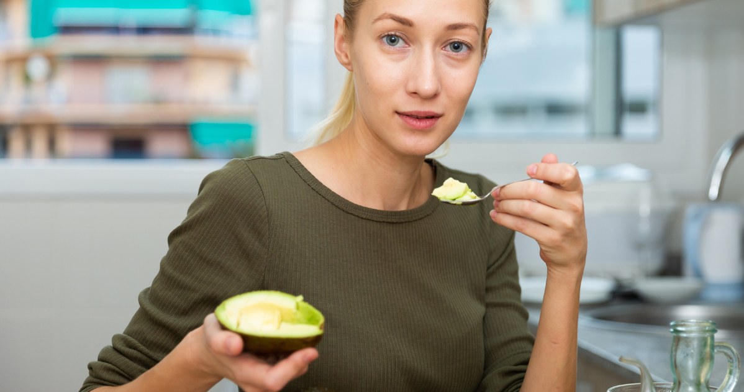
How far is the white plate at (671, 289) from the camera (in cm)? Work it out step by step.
Edges: (634, 288), (700, 288)
Real span ≈ 16.1 cm
Span in pixels = 700 - 634 = 66 px
Focal length ≈ 790 px
Depth = focal length · real span / span in pixels = 790 · 16.1 / 66 = 192.7 cm
